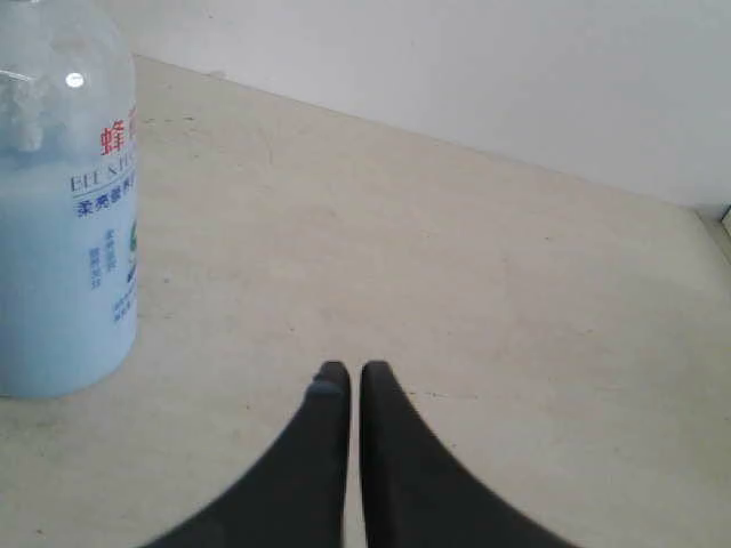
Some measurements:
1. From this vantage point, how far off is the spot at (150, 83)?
roughly 593 mm
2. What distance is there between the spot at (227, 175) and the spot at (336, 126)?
roughly 168 mm
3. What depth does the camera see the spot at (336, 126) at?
roughly 607 mm
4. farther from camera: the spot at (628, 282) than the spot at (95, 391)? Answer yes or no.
yes
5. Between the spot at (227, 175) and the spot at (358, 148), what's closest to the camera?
the spot at (227, 175)
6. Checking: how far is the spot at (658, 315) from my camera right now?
roughly 448 mm
